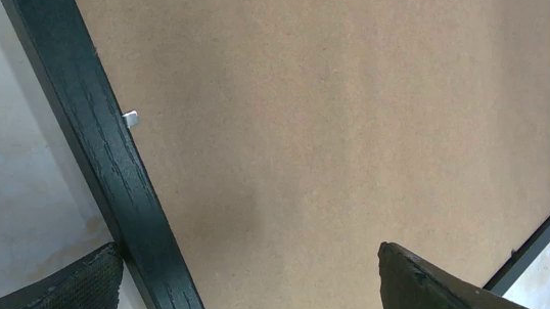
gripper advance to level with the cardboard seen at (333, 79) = 8.4 centimeters
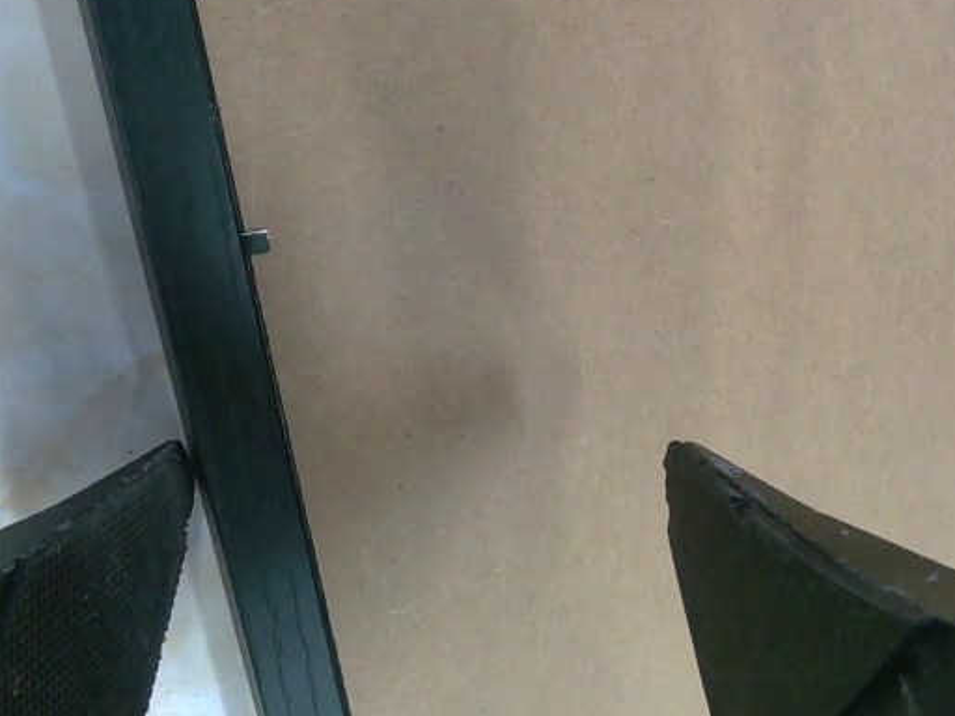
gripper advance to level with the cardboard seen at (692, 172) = 7.3 centimeters
